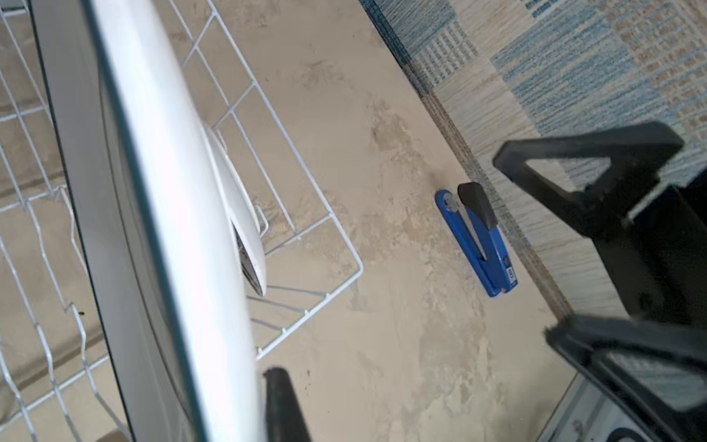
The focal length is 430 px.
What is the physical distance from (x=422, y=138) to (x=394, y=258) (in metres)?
0.213

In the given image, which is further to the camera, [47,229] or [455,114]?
[455,114]

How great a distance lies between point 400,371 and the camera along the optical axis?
0.555 m

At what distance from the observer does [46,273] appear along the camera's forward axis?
344 mm

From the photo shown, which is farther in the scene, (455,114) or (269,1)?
(455,114)

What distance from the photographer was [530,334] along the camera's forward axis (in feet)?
2.359

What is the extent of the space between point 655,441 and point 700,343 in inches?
1.79

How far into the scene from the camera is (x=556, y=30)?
647mm

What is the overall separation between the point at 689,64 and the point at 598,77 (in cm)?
8.8

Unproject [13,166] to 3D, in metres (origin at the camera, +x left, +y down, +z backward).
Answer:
(0.322, -0.045, -0.345)

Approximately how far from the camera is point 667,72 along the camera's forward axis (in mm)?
598

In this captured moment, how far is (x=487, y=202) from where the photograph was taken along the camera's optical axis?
66.2cm

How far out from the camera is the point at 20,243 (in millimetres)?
336

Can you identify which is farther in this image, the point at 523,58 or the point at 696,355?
the point at 523,58

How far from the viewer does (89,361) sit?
1.154ft

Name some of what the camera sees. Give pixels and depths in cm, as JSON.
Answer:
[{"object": "blue stapler", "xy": [478, 244], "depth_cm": 67.9}]

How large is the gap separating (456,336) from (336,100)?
341 millimetres

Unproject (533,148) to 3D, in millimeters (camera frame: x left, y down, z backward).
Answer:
(-89, -37, -243)
